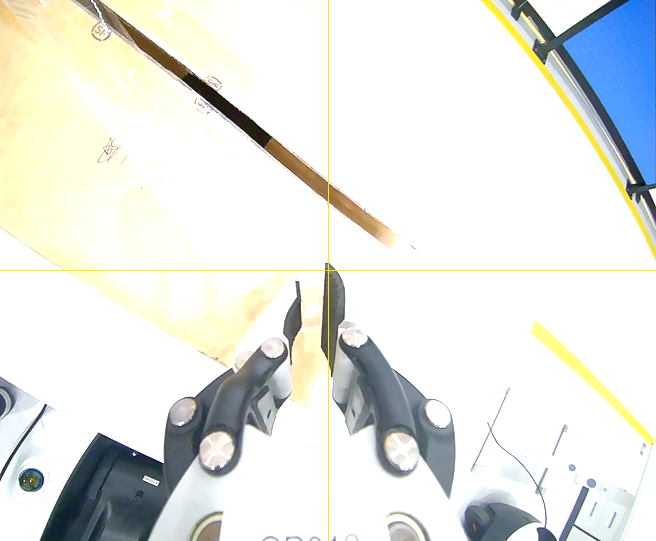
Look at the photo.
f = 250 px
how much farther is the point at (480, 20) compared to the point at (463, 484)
~0.181 meters
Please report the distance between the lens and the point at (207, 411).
~0.070 meters
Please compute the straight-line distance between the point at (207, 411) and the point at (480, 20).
~2.263 meters
